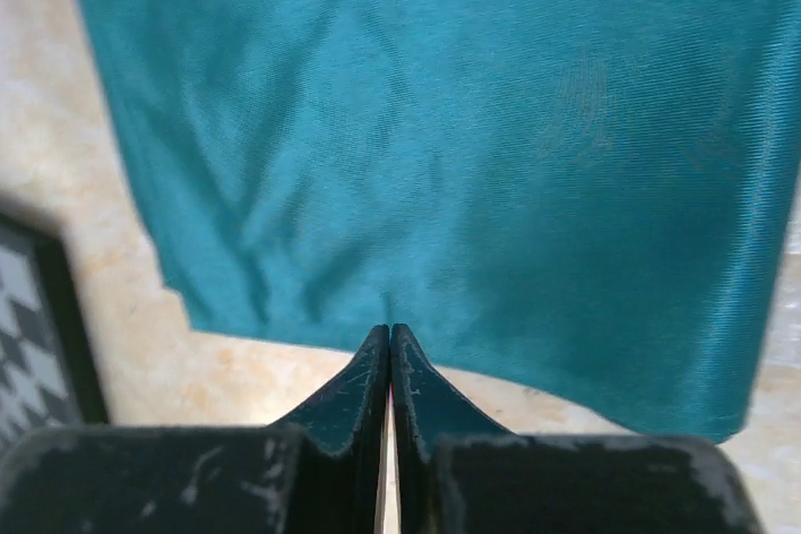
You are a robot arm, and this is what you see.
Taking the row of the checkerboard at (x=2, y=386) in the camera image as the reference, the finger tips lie above it.
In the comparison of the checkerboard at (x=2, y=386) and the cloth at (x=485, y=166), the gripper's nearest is the cloth.
